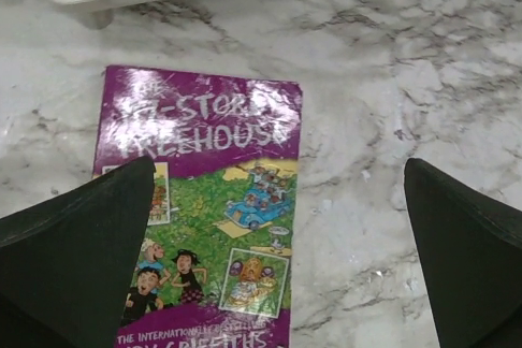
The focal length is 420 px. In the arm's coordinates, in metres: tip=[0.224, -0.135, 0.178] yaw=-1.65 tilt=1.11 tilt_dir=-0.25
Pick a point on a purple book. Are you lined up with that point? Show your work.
Purple book: at (209, 302)
Spot straight below the gripper: (221, 184)
Gap right in the picture ≈ -0.004 m
Gap up in the picture ≈ -0.073 m
Picture right, in the arm's axes = (cos(yaw), sin(yaw)) = (cos(-1.65), sin(-1.65)) = (-0.079, -0.997)
Picture up, in the arm's axes = (-sin(yaw), cos(yaw)) = (0.997, -0.079)
Move = gap right · picture right + gap up · picture up = -0.004 · (-0.079, -0.997) + (-0.073) · (0.997, -0.079) = (-0.072, 0.010) m
Target = tip + move = (0.224, -0.135) + (-0.072, 0.010) = (0.152, -0.125) m
Distance to move = √((-0.072)² + 0.010²) = 0.073 m
Lined up (within 0.02 m)? 0.073 ≥ 0.02, so no
